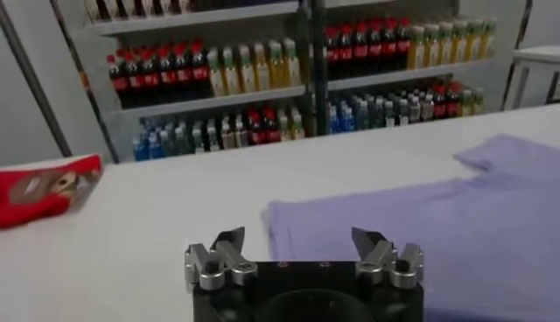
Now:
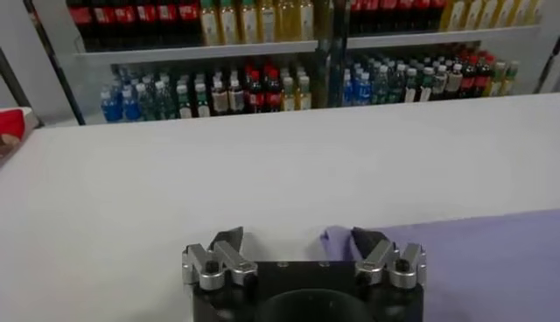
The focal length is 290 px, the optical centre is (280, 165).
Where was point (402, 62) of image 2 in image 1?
[380, 97]
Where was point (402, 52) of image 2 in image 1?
[382, 88]
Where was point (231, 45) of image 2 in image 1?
[235, 95]
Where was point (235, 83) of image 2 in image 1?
[240, 125]
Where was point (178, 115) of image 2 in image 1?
[194, 154]
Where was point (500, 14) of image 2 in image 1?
[456, 52]
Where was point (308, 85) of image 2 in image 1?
[301, 122]
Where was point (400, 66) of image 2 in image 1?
[378, 101]
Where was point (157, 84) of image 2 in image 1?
[176, 130]
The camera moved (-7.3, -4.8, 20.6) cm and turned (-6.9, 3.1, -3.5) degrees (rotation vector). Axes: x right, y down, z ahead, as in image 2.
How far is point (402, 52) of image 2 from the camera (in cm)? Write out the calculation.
Same point in image 1: (382, 88)
Lens distortion: small
With the camera's turn undone = (382, 88) rotated by (6.9, -3.1, 3.5) degrees = (374, 57)
Shift in x = 374 − 402 = -28 px
Pixels from centre = 374 − 280 = 94 px
Depth = (focal length × move right − pixels from centre × move ahead) ÷ shift = (290 × (-7.3) − 94 × 20.6) ÷ (-28) = (-2117 − 1936.4) ÷ (-28) = -4053.4 ÷ (-28) = 144.8 cm
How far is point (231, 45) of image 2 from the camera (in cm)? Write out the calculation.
Same point in image 1: (235, 95)
Lens distortion: small
With the camera's turn undone = (235, 95) rotated by (6.9, -3.1, 3.5) degrees = (222, 53)
Shift in x = 222 − 231 = -9 px, too small to triangulate
Estimated depth ≈ 107.7 cm
